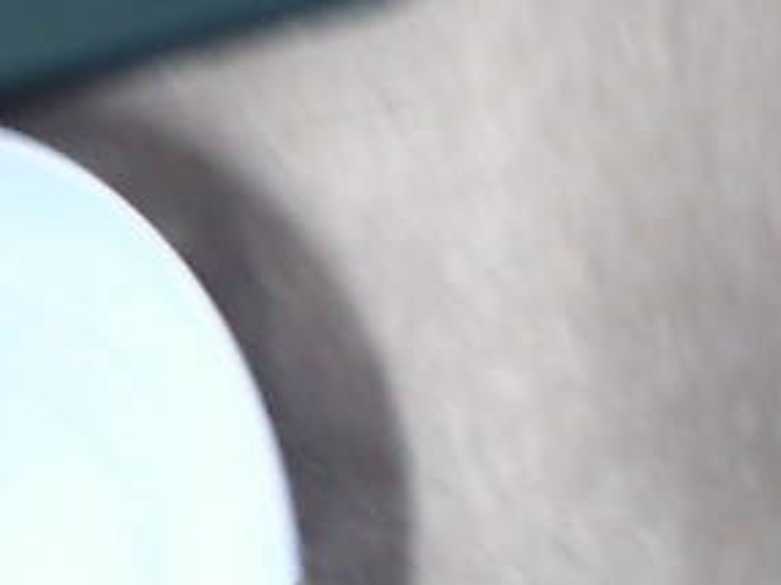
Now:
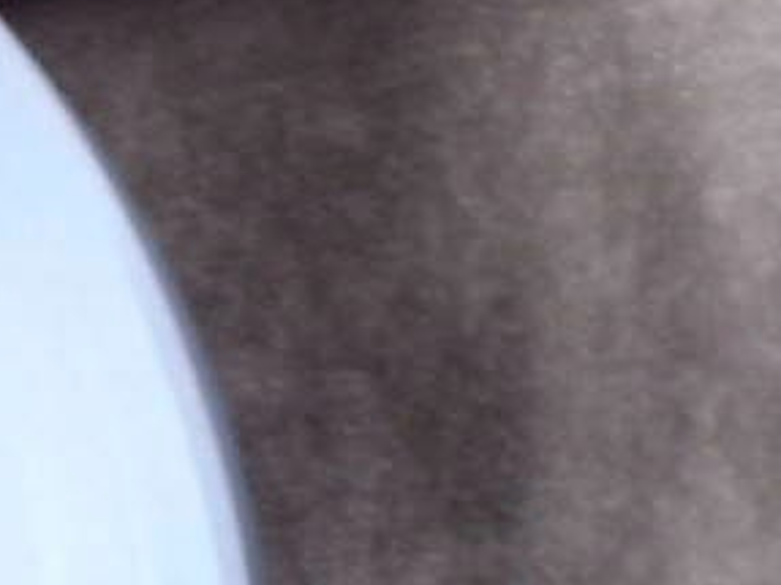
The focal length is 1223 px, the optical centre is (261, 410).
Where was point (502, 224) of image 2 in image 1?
[285, 299]
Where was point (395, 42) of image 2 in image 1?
[194, 163]
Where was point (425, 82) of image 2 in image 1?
[219, 193]
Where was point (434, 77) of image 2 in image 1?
[225, 188]
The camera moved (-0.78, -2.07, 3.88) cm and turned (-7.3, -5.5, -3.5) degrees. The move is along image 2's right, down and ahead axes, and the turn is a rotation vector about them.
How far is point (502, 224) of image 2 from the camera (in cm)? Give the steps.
In image 1: (285, 299)
Lens distortion: small
Without the rotation = (285, 299) rotated by (7.3, 5.5, 3.5) degrees = (417, 143)
Shift in x = 417 − 502 = -85 px
Pixels from centre = 417 − 261 = 156 px
Depth = (focal length × move right − pixels from centre × move ahead) / shift = (1223 × (-0.78) − 156 × 3.88) / (-85) = (-953.94 − 605.28) / (-85) = -1559.22 / (-85) = 18.3 cm
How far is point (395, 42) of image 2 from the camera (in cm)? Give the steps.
In image 1: (194, 163)
Lens distortion: small
Without the rotation = (194, 163) rotated by (7.3, 5.5, 3.5) degrees = (332, -5)
Shift in x = 332 − 395 = -63 px
Pixels from centre = 332 − 261 = 71 px
Depth = (focal length × move right − pixels from centre × move ahead) / shift = (1223 × (-0.78) − 71 × 3.88) / (-63) = (-953.94 − 275.48) / (-63) = -1229.42 / (-63) = 19.5 cm
